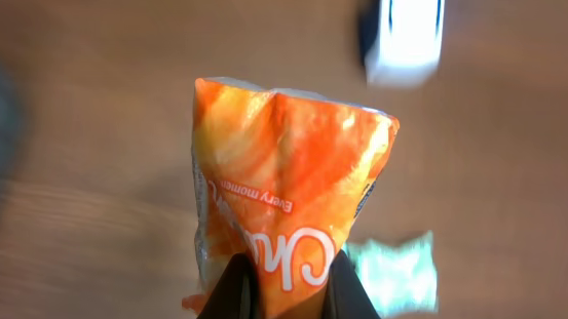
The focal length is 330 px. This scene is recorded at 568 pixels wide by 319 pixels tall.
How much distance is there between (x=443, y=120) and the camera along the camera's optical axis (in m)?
0.500

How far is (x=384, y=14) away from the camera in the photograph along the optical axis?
420 mm

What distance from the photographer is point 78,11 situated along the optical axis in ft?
1.340

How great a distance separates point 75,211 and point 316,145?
1.203ft

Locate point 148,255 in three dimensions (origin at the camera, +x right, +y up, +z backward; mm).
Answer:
(-149, -106, -365)

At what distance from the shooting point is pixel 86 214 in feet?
1.178

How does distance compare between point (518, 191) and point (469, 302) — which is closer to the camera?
point (469, 302)

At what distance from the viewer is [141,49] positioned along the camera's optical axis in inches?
16.39

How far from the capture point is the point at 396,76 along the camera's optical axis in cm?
45.5

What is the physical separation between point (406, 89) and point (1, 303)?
0.549 metres

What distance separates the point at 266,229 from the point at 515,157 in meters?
0.566

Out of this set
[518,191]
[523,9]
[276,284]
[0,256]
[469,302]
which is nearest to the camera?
[276,284]

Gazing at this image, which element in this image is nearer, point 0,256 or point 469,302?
point 0,256

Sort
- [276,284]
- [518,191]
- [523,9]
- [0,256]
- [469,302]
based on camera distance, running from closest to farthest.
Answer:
1. [276,284]
2. [0,256]
3. [469,302]
4. [518,191]
5. [523,9]

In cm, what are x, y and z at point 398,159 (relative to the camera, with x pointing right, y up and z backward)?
(15.8, 0.0, -46.6)

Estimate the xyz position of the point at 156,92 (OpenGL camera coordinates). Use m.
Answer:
(-0.158, 0.083, -0.408)

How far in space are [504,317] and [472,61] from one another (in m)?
0.383

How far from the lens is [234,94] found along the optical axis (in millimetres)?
88

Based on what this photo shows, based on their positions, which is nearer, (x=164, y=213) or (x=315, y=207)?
(x=315, y=207)

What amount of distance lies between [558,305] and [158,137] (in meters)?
0.586

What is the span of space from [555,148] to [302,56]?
436mm

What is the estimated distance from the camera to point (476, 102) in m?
0.523

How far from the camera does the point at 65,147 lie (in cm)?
36.9
